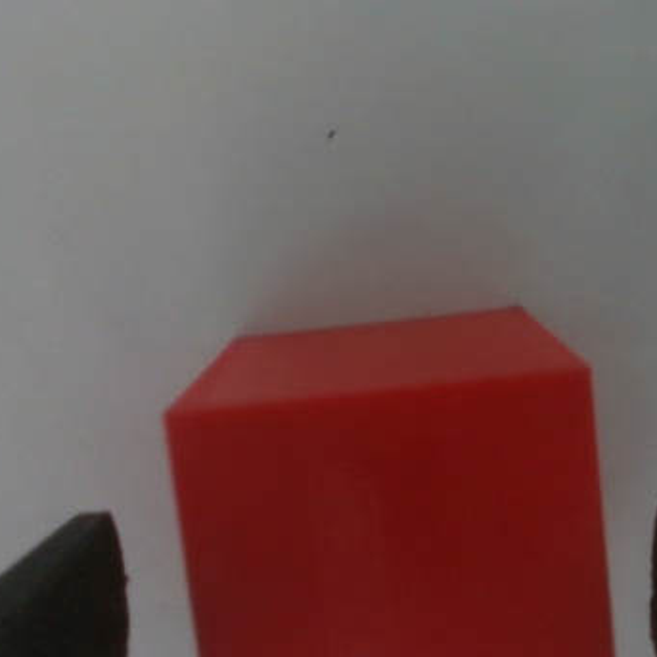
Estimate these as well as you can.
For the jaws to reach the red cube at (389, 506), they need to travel 0.1 inches to the left, 0.5 inches up and 0.3 inches back.
